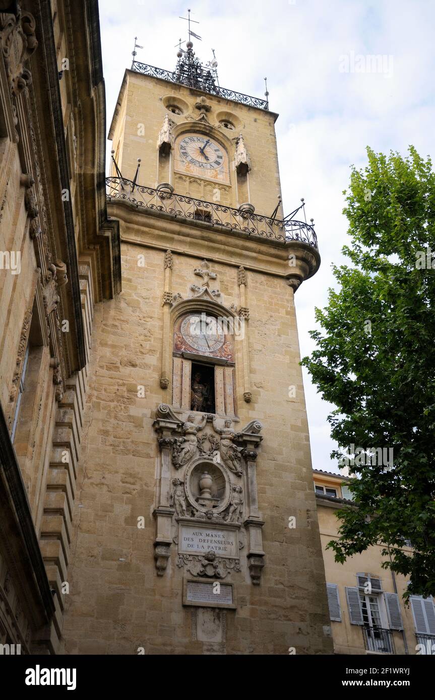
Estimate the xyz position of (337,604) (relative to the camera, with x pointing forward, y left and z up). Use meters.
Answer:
(18.17, -3.13, -6.61)

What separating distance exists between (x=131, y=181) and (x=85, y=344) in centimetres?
715

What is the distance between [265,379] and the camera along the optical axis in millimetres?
16891

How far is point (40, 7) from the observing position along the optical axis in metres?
8.02

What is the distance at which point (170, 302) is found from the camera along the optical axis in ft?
56.0

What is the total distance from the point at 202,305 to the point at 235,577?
22.4 ft

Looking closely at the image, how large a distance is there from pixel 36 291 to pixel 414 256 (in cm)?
758

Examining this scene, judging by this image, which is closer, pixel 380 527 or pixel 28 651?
pixel 28 651

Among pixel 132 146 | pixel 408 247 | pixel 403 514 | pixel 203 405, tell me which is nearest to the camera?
pixel 403 514

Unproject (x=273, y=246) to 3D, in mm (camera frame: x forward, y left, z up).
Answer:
(19219, -1553, 2863)

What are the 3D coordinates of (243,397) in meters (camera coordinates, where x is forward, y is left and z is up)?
(16.31, -0.60, -1.11)

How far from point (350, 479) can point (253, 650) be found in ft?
12.2

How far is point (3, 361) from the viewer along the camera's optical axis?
26.4 ft

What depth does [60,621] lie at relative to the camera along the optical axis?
11.6 metres

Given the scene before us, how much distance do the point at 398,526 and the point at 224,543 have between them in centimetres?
393

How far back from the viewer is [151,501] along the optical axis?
1409 cm

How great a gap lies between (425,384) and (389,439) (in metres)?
1.29

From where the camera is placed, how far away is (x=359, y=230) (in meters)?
15.1

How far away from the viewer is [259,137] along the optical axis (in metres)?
23.3

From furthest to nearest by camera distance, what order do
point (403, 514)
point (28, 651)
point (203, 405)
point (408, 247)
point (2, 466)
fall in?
1. point (203, 405)
2. point (408, 247)
3. point (403, 514)
4. point (28, 651)
5. point (2, 466)

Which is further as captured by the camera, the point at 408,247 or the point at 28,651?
the point at 408,247

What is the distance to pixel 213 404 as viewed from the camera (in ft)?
54.1
